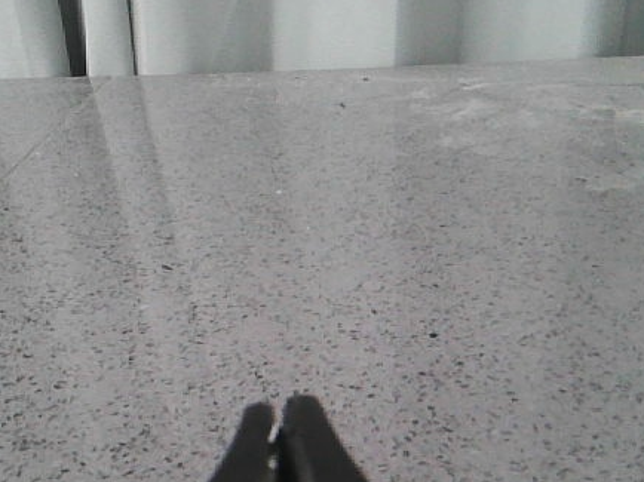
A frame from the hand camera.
Q: distance between the surface at (x=521, y=246) and the surface at (x=407, y=192)? Tell me briefly.
Answer: The surface at (x=521, y=246) and the surface at (x=407, y=192) sit about 81 mm from each other.
Given 500 mm, is the surface at (x=521, y=246) nearer the camera than that? True or false?
Answer: True
is the surface at (x=546, y=236) behind the surface at (x=214, y=350) depth-wise
True or false?
Answer: True
